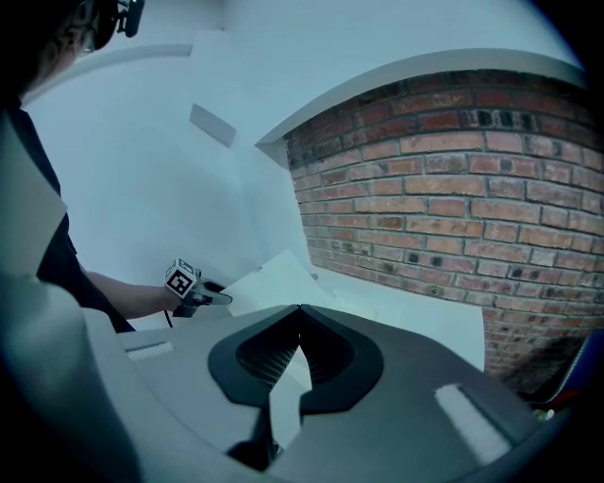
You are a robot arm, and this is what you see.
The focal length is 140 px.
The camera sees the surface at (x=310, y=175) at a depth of 586 millimeters.
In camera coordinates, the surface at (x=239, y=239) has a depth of 674 millimeters.
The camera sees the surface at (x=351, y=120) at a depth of 375 millimeters.
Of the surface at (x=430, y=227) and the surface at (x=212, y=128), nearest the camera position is the surface at (x=430, y=227).
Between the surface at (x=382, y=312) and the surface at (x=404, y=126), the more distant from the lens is the surface at (x=382, y=312).
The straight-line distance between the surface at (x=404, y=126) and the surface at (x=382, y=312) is 577 millimeters.
